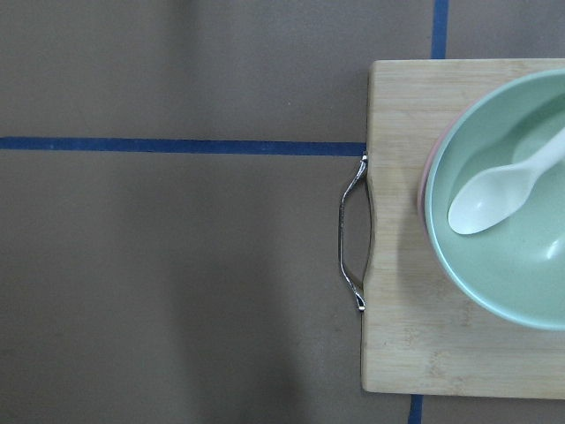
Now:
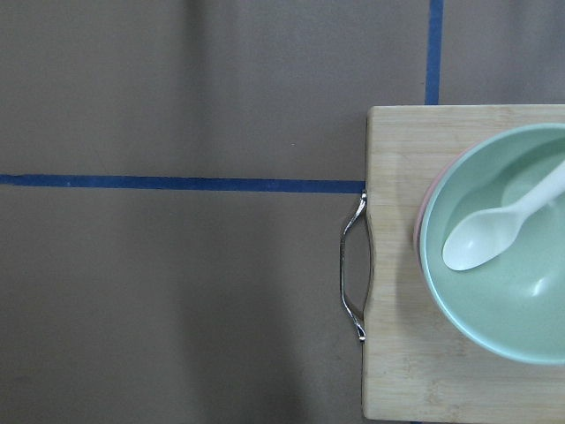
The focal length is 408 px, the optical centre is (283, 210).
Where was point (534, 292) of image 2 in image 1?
[546, 256]
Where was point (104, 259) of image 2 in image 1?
[91, 226]
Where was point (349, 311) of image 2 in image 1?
[348, 280]
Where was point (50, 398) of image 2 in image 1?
[37, 372]
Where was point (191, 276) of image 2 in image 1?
[182, 245]
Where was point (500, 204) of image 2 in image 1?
[510, 161]
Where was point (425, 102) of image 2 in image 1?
[431, 55]
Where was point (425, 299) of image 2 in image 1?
[428, 267]
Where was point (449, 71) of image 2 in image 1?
[457, 23]
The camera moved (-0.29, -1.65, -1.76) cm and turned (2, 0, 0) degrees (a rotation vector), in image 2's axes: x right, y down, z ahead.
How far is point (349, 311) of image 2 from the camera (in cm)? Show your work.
Same point in image 1: (348, 280)
Lens distortion: small
Corrected for the turn = (348, 280) rotated by (-2, 0, 0) degrees = (348, 295)
Shift in y = 295 - 311 = -16 px
Pixels from centre = 295 - 210 = 85 px
Depth = (focal length * move down - pixels from centre * move ahead) / shift = (408 * (-1.65) - 85 * (-1.76)) / (-16) = (-673.2 - (-149.6)) / (-16) = -523.6 / (-16) = 32.7 cm
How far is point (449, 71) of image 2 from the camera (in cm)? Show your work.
Same point in image 1: (457, 23)
Lens distortion: small
Corrected for the turn = (457, 23) rotated by (-2, 0, 0) degrees = (454, 40)
Shift in y = 40 - 71 = -31 px
Pixels from centre = 40 - 210 = -170 px
Depth = (focal length * move down - pixels from centre * move ahead) / shift = (408 * (-1.65) - (-170) * (-1.76)) / (-31) = (-673.2 - 299.2) / (-31) = -972.4 / (-31) = 31.4 cm
